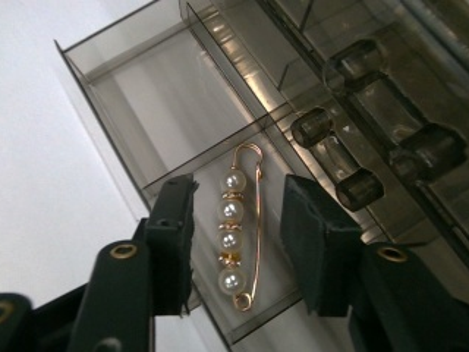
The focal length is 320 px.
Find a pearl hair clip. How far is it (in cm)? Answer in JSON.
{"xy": [230, 280], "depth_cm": 13.7}
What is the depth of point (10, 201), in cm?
15.7
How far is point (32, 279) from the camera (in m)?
0.15
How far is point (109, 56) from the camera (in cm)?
17.1
